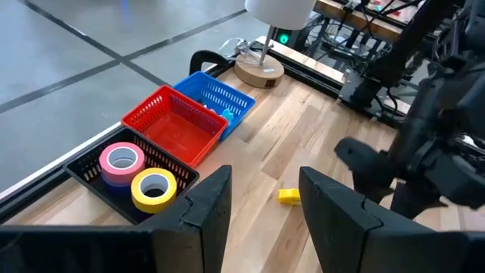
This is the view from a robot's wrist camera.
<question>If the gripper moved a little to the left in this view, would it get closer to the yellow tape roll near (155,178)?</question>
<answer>yes</answer>
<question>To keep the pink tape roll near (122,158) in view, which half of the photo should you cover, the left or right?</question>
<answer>right</answer>
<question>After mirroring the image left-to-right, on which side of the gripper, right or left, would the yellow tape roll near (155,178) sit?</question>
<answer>right</answer>
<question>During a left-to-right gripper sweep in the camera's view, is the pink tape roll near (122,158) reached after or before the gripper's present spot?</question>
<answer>before</answer>
